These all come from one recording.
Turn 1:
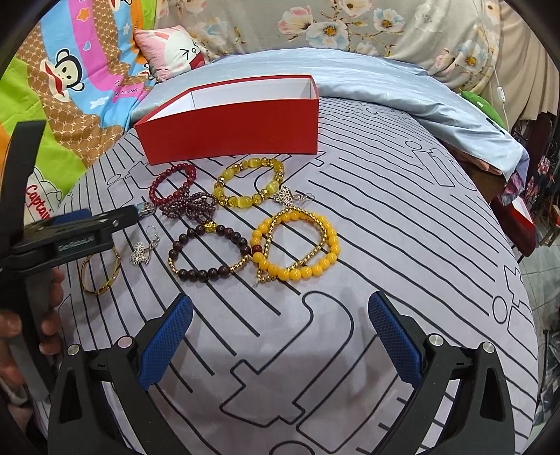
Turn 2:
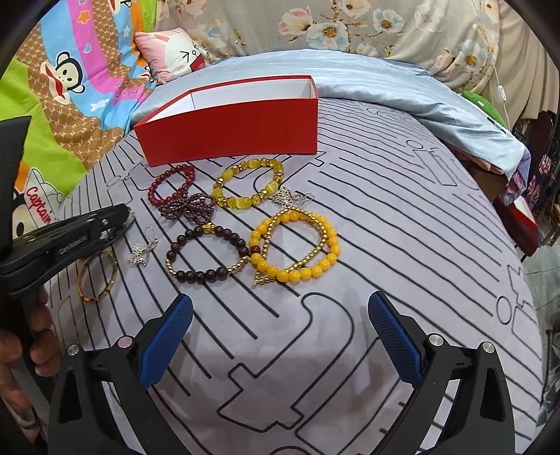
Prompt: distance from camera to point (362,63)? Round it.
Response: approx. 28 in

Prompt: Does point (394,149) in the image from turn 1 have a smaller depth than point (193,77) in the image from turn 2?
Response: yes

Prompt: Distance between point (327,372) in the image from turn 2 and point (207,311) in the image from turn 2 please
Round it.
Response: approx. 3 in

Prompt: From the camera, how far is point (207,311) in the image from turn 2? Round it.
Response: approx. 5 in

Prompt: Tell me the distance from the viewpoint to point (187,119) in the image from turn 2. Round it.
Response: approx. 8 in

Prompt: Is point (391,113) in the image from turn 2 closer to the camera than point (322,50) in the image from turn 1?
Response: yes

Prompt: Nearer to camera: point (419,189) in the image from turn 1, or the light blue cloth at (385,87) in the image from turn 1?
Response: point (419,189) in the image from turn 1

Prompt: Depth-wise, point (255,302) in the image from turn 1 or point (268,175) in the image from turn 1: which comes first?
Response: point (255,302) in the image from turn 1

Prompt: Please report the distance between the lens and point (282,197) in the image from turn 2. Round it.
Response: approx. 7 in

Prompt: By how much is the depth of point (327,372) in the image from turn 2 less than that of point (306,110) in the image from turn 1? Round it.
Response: 4 in

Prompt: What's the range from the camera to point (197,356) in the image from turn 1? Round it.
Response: approx. 4 in

